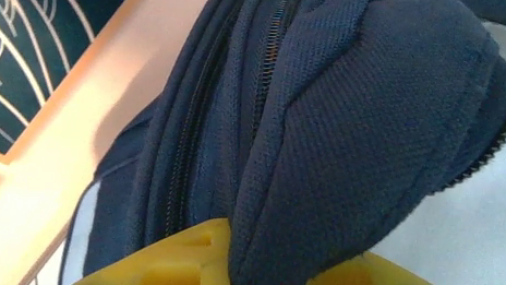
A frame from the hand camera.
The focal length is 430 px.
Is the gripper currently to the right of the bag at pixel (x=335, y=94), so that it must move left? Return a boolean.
False
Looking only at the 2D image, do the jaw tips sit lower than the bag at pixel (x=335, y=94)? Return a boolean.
True
